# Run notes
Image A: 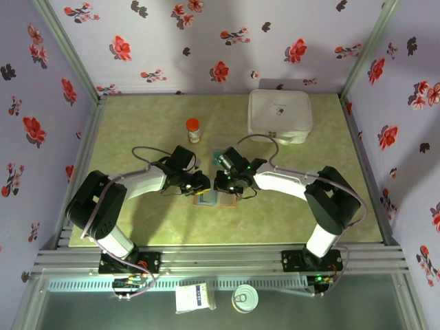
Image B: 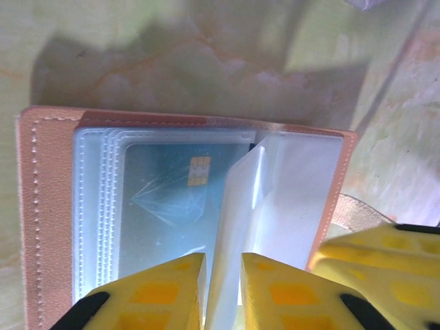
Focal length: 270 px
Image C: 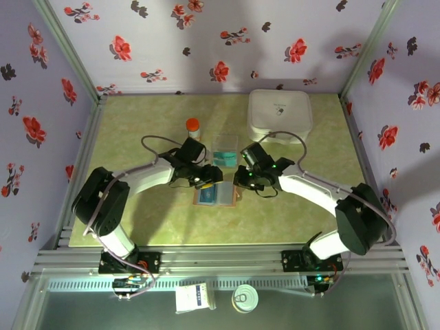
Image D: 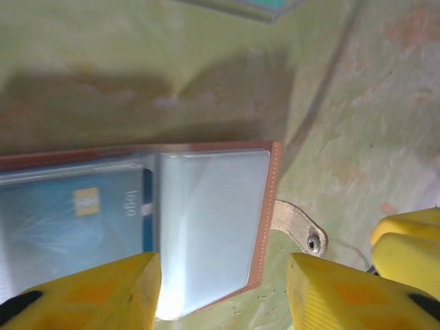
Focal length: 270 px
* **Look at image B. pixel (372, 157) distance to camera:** 8.9 inches
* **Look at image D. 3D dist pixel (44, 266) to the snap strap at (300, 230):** 5.2 inches
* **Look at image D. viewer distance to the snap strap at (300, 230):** 6.4 inches
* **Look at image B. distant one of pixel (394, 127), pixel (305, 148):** Pixel (394, 127)
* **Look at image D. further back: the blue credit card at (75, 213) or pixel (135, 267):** The blue credit card at (75, 213)
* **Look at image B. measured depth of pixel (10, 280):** 3.2 inches
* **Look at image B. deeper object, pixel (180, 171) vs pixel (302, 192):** Pixel (302, 192)
